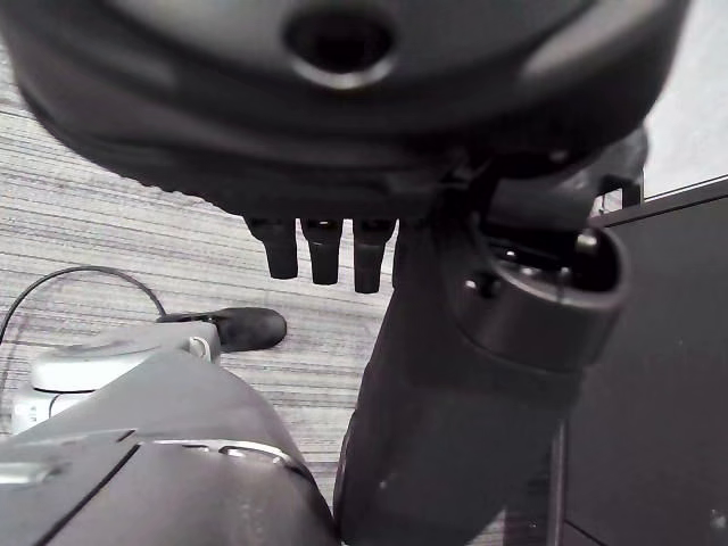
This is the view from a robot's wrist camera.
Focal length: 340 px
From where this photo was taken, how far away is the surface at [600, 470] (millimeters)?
391 mm.
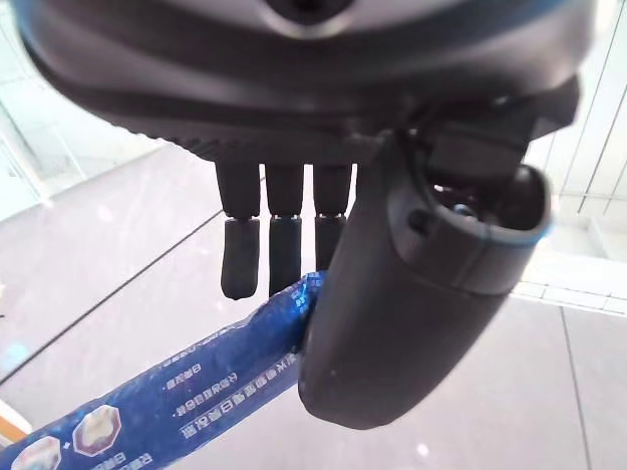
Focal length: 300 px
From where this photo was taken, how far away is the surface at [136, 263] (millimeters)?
599 mm.
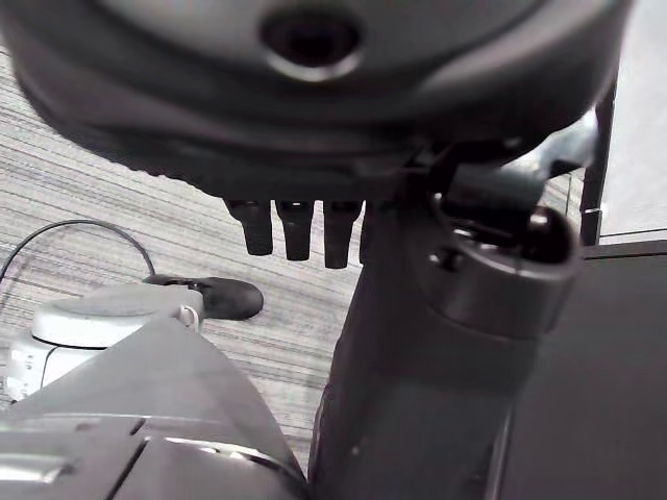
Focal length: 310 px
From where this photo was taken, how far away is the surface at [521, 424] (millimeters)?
422 mm.
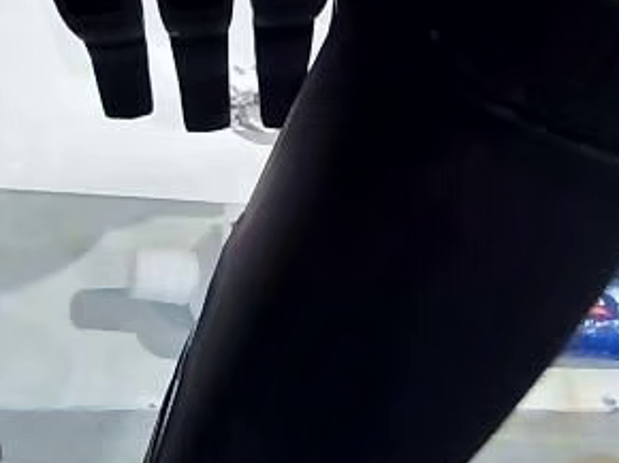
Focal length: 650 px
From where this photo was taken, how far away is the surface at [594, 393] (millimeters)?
236 mm.
